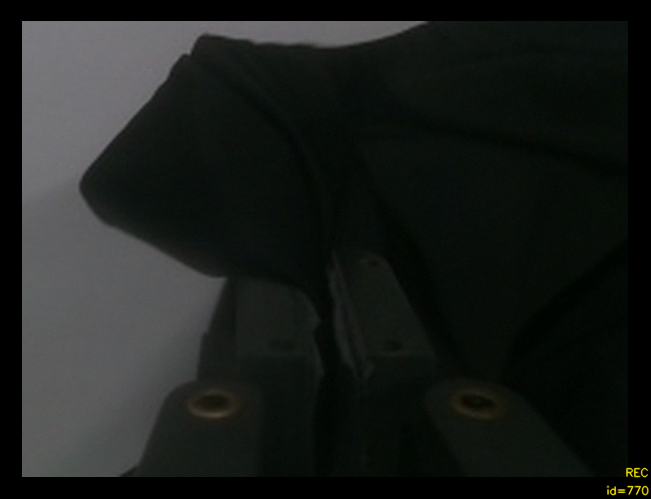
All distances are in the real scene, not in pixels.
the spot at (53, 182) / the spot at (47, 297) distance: 5 centimetres
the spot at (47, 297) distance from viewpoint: 19 centimetres
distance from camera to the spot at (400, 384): 8 centimetres
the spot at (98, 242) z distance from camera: 21 centimetres
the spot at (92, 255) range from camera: 20 centimetres
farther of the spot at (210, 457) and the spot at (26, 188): the spot at (26, 188)
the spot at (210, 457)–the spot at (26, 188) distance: 18 centimetres
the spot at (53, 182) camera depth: 22 centimetres
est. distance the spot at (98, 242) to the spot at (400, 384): 15 centimetres
